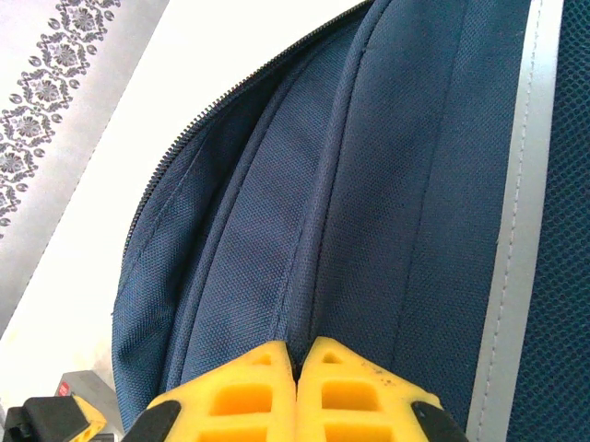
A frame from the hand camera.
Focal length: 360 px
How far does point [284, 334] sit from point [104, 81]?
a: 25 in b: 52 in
a: 25 in
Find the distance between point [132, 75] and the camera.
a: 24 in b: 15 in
a: 24 in
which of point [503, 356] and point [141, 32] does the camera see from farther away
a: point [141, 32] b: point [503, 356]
a: point [141, 32]
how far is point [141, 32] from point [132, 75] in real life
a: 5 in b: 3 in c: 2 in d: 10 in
b: 3 in
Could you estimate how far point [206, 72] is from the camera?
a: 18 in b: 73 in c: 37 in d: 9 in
a: 18 in
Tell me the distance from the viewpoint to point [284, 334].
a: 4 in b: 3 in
a: 4 in
